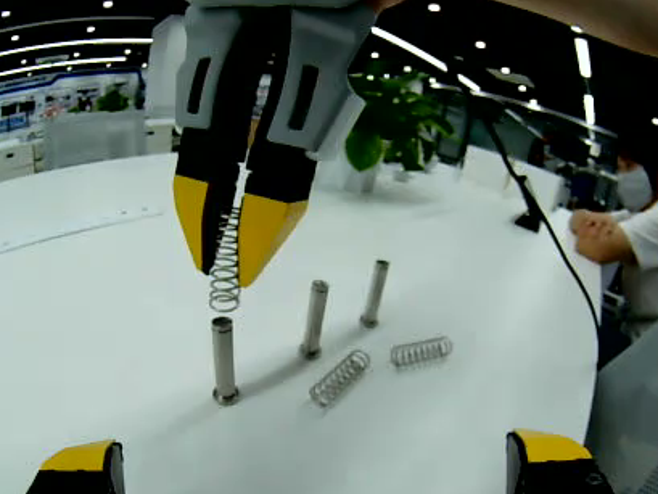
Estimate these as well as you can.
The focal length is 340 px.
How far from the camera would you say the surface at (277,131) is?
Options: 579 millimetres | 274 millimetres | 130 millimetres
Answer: 130 millimetres
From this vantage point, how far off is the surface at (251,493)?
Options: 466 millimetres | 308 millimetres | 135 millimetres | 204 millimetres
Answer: 135 millimetres
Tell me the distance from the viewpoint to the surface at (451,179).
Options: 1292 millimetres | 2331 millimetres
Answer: 1292 millimetres
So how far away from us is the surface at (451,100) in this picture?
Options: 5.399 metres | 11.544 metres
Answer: 5.399 metres
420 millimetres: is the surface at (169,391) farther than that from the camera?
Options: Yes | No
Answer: No
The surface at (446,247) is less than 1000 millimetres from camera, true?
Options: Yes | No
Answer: Yes
